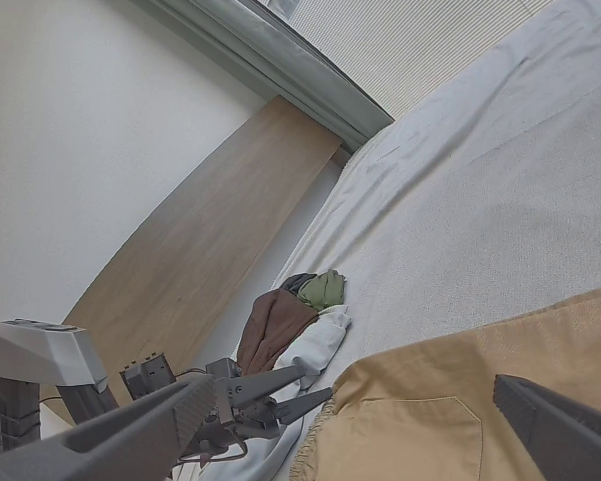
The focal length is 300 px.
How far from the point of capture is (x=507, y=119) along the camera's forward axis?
1.314 feet

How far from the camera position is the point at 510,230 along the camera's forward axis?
0.893 ft

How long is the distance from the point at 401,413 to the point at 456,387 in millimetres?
66

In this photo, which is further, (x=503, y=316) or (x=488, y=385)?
(x=503, y=316)

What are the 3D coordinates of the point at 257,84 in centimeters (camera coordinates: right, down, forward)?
(-22.2, -74.1, 135.6)

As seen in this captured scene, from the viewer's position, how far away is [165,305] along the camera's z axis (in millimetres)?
933

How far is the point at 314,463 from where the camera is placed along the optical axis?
10.01 inches

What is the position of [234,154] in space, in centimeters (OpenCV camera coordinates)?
(-27.0, -33.9, 119.2)

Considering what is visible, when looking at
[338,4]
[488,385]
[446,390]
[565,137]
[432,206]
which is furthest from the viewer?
[338,4]

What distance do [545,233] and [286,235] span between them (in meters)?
1.01

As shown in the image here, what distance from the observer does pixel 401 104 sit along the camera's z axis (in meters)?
1.20

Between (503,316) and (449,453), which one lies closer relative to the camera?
(449,453)

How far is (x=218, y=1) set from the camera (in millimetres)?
1082

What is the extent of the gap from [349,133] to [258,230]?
2.091 feet

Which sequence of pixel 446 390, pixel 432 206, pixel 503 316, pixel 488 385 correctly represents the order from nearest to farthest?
pixel 488 385 < pixel 446 390 < pixel 503 316 < pixel 432 206

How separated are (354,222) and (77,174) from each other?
1012mm

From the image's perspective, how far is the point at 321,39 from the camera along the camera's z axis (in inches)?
47.36

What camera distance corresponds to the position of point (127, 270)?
0.93m

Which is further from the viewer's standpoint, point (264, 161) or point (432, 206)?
point (264, 161)

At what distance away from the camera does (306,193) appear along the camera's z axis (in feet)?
4.28

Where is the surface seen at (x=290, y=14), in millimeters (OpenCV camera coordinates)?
(-80, -1023, 1185)

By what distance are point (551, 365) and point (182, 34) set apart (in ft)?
5.89

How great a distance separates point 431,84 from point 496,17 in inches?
14.76
